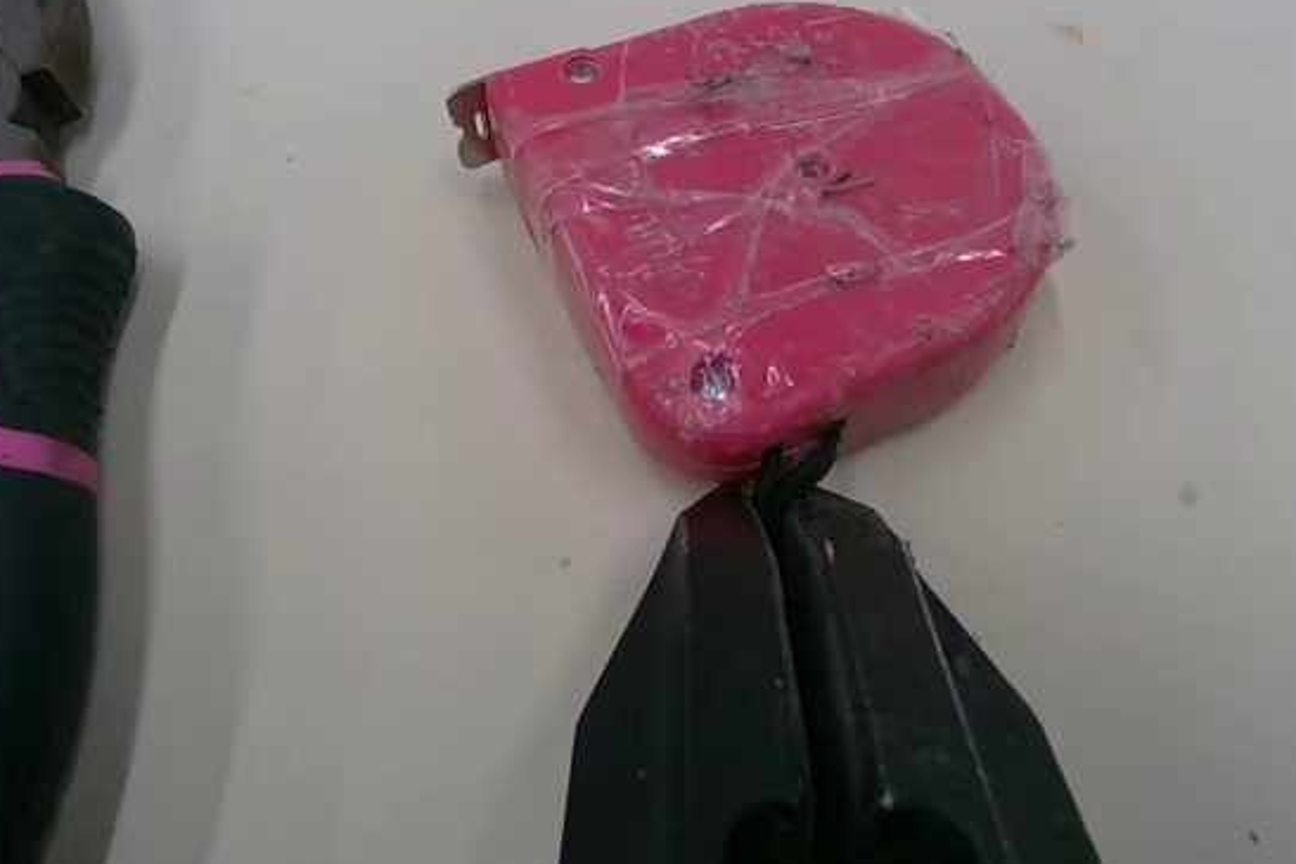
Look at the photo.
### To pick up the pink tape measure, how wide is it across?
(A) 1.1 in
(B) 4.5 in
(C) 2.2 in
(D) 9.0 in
C

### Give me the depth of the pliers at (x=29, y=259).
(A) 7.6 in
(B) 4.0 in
B

